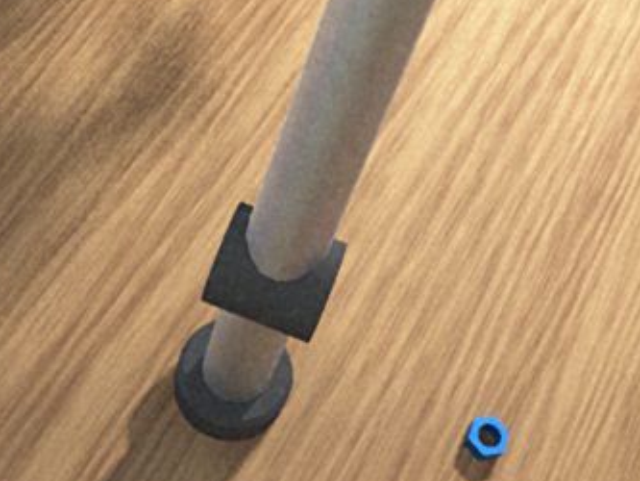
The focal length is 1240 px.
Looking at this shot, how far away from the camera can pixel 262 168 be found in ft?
3.027

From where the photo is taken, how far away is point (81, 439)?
31.63 inches

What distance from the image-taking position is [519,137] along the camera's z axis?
3.223ft

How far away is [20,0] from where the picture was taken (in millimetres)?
947
